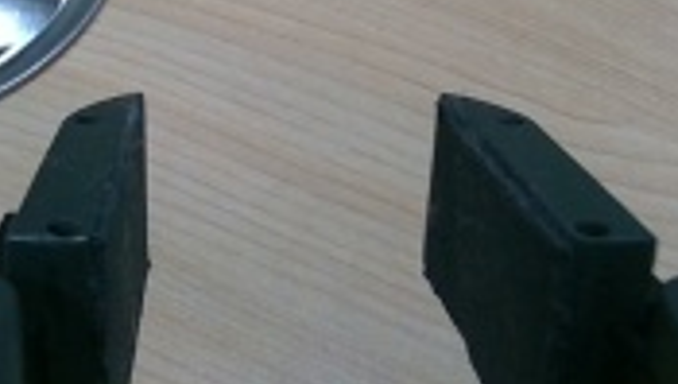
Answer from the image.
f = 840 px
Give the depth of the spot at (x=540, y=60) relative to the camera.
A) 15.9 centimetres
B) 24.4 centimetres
B
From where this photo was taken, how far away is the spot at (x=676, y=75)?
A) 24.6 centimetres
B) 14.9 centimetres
A
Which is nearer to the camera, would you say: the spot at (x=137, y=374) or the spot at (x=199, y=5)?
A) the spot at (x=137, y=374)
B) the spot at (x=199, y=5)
A
